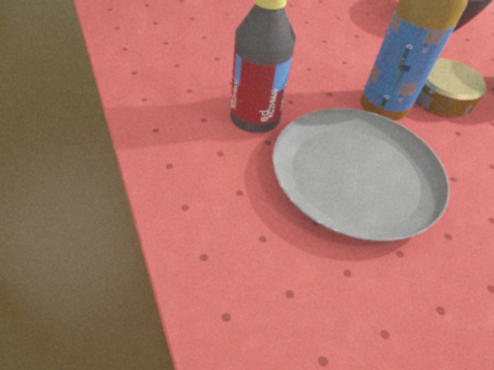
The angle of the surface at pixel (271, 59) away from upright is 0 deg.
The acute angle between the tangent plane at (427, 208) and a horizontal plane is 24 deg.
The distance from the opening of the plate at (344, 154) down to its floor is 0.014 meters.
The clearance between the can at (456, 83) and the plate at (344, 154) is 0.074 meters.
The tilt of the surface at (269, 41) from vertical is 31 deg.
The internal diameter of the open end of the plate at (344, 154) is 0.180 meters.
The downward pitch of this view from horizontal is 50 deg.
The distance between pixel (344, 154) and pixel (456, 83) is 0.186 meters.
